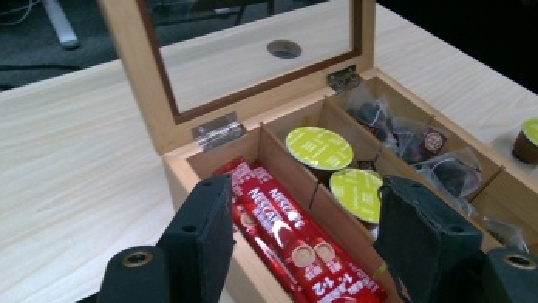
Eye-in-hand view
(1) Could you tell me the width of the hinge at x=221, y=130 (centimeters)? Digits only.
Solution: 1.9
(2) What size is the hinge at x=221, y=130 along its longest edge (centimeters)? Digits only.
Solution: 3.5
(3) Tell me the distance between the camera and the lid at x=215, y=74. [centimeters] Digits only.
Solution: 25.1
